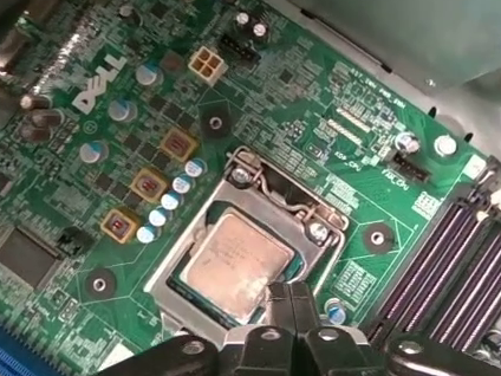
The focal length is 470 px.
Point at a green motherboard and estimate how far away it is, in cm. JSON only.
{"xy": [288, 99], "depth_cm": 18.0}
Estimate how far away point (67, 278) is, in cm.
17.5
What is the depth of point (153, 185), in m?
0.170
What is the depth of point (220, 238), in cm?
16.9
